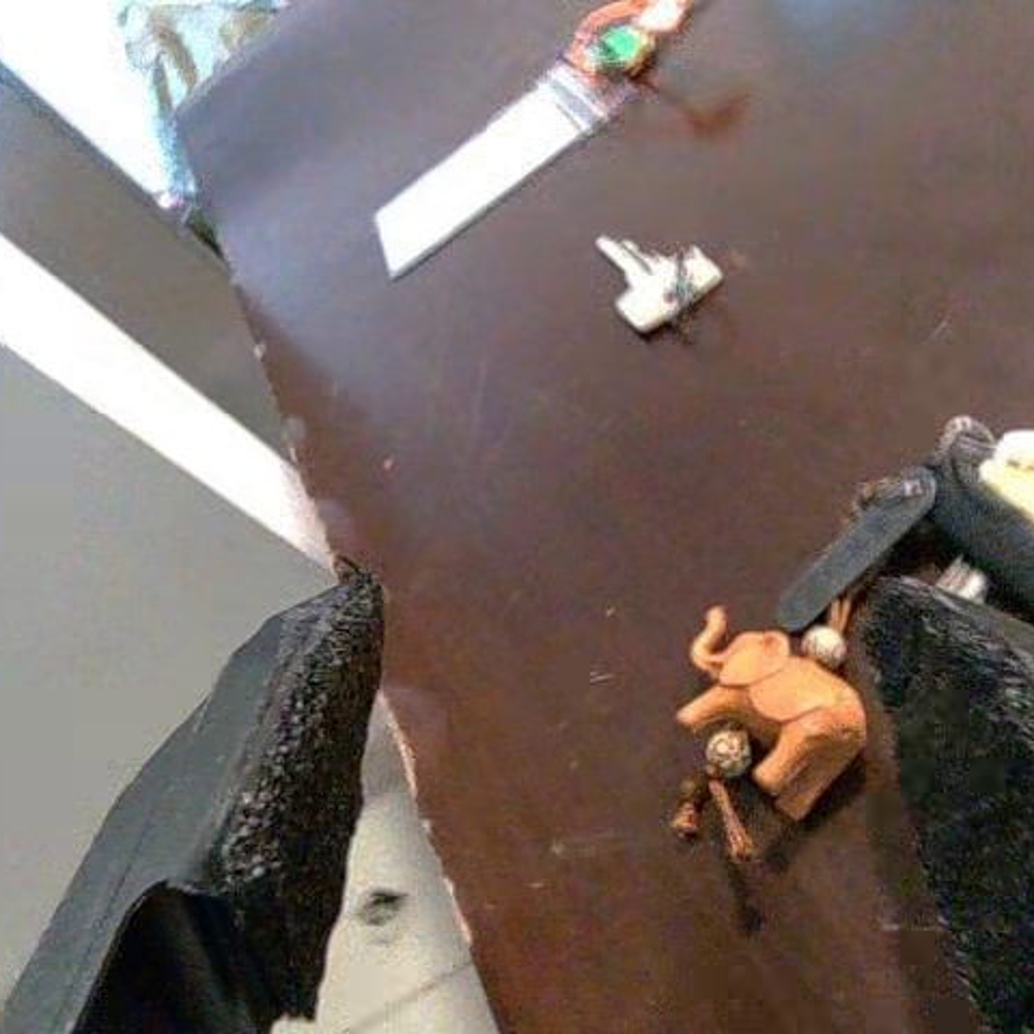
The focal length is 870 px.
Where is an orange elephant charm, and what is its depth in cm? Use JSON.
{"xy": [793, 705], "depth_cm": 13.6}
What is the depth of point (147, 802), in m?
0.073
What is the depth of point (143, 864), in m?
0.067
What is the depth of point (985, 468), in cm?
14.4
